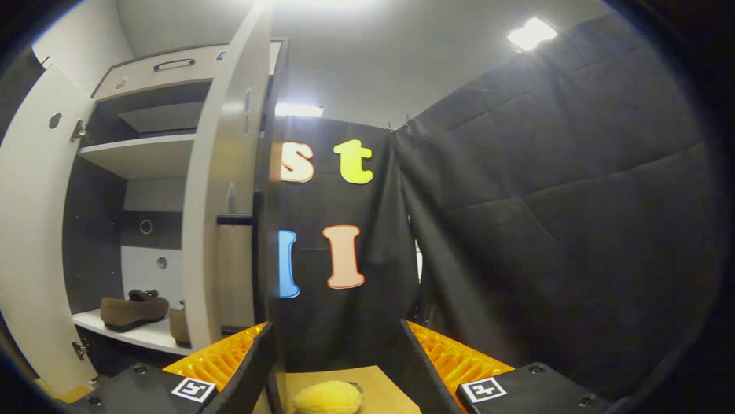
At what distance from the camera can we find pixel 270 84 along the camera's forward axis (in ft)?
1.378

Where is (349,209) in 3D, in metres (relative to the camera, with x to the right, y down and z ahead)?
(-0.081, 0.014, 1.142)

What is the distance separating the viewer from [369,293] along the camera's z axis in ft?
3.410

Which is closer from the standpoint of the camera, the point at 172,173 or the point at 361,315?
the point at 172,173

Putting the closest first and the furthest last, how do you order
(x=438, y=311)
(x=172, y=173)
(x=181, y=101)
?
(x=181, y=101) < (x=172, y=173) < (x=438, y=311)

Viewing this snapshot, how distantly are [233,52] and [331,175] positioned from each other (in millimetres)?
1015

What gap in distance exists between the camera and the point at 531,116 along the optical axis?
0.632m

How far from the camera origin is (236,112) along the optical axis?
0.197m

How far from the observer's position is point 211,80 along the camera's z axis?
39.2 cm

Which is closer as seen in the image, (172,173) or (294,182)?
(172,173)

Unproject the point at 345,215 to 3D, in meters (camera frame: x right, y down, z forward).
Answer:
(-0.098, 0.042, 1.128)

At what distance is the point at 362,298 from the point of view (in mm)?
1024

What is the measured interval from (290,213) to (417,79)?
51.19 inches

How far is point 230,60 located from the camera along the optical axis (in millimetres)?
157

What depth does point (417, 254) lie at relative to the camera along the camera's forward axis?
1127 mm

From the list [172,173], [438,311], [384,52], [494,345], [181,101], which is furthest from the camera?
[384,52]

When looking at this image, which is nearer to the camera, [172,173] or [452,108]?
[172,173]

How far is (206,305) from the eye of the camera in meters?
0.122

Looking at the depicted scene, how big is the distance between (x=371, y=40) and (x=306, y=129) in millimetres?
860

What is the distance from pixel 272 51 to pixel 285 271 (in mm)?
890

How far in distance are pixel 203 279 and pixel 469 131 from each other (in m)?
0.977

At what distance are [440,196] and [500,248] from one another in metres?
0.354

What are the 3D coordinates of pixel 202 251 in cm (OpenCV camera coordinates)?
(-10.0, 3.0, 12.7)
